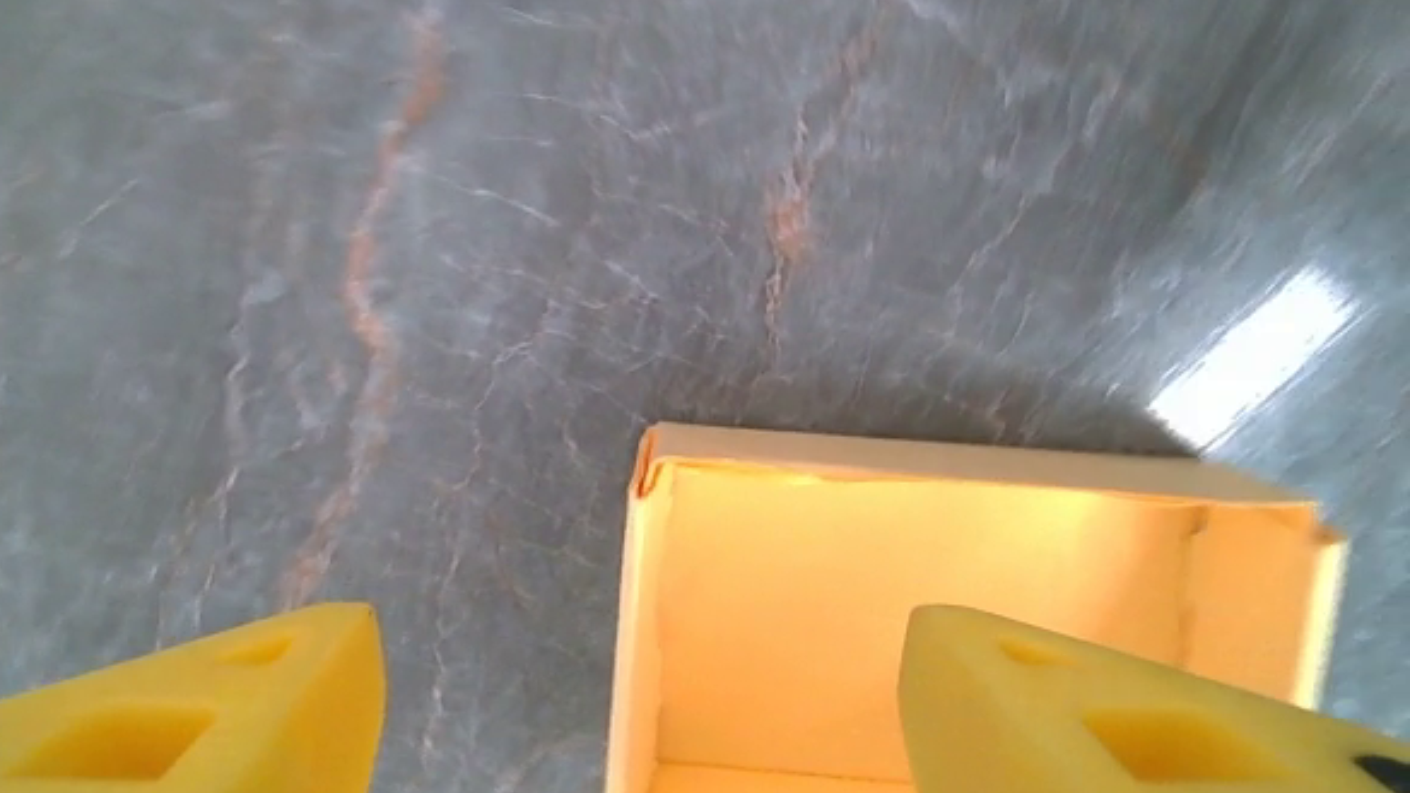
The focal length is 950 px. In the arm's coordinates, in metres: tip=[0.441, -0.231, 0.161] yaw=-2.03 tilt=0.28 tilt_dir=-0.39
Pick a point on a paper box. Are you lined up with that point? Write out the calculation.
Paper box: pixel (779, 553)
Going straight down, the gripper lands at: (655, 325)
Gap right in the image ≈ 0.032 m
Gap up in the image ≈ -0.062 m
Image right, in the arm's axes = (cos(yaw), sin(yaw)) = (cos(-2.03), sin(-2.03)) = (-0.443, -0.896)
Image up, in the arm's axes = (-sin(yaw), cos(yaw)) = (0.896, -0.443)
Move = gap right × image right + gap up × image up = 0.032 × (-0.443, -0.896) + (-0.062) × (0.896, -0.443) = (-0.070, -0.001) m
Goal = tip + move = (0.441, -0.231) + (-0.070, -0.001) = (0.371, -0.232) m
Length of the move = √((-0.070)² + (-0.001)²) = 0.070 m
Lined up (within 0.02 m)? 0.070 ≥ 0.02, so no
